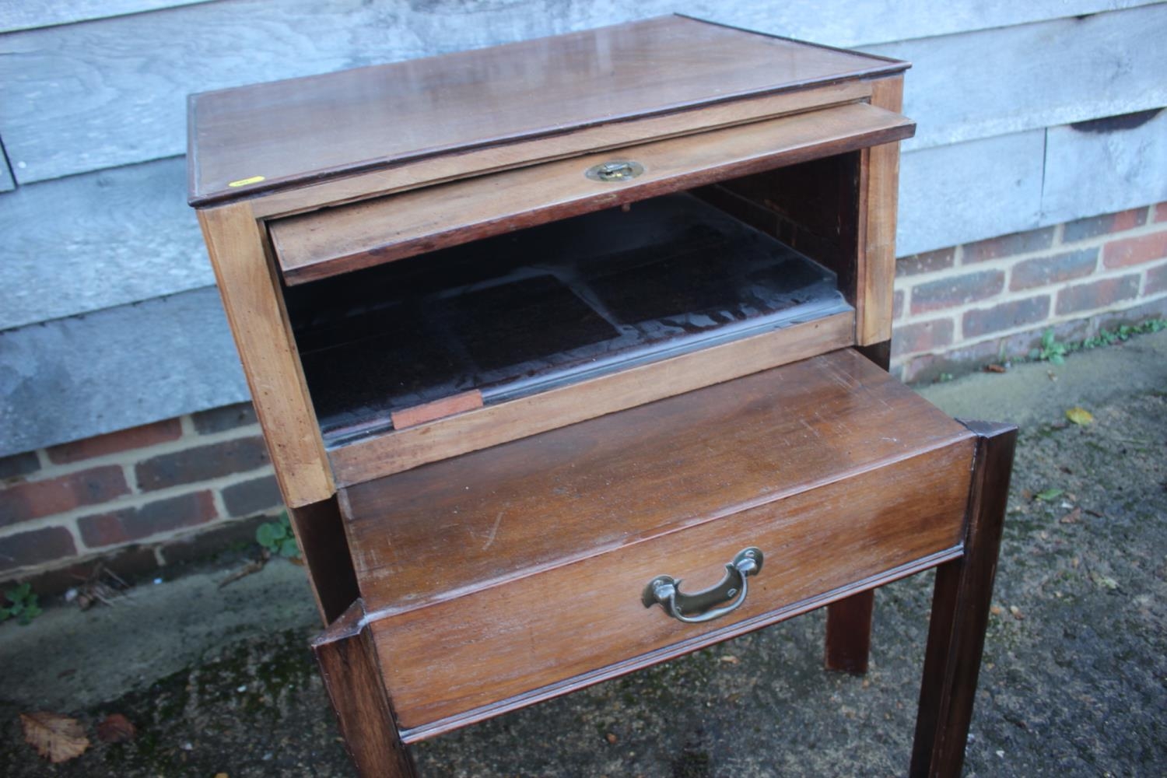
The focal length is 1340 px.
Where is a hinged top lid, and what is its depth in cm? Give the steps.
Position in the image: (492, 98)
Edges: (194, 145), (905, 63)
Span in pixels = √((905 - 194)² + (145 - 63)²) = 716 px
Real span ≈ 53.0 cm
Distance = focal length × real span / span in pixels = 1340 × 53.0 / 716 = 99.2 cm
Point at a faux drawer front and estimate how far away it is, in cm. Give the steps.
Position in the image: (562, 191)
Edges: (278, 252), (903, 117)
Span in pixels = √((903 - 278)² + (252 - 117)²) = 639 px
Real span ≈ 40.7 cm
Distance = focal length × real span / span in pixels = 1340 × 40.7 / 639 = 85.3 cm
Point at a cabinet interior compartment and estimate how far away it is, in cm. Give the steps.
Position in the image: (573, 298)
Edges: (303, 363), (853, 228)
Span in pixels = √((853 - 303)² + (363 - 228)²) = 566 px
Real span ≈ 45.4 cm
Distance = focal length × real span / span in pixels = 1340 × 45.4 / 566 = 107.5 cm
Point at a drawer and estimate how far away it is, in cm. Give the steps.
Position in the image: (635, 518)
Edges: (369, 616), (971, 439)
Span in pixels = √((971 - 369)² + (616 - 439)²) = 627 px
Real span ≈ 41.9 cm
Distance = focal length × real span / span in pixels = 1340 × 41.9 / 627 = 89.5 cm
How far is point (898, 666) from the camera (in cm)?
131.3
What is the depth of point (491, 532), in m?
0.878
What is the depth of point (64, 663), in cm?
141.2
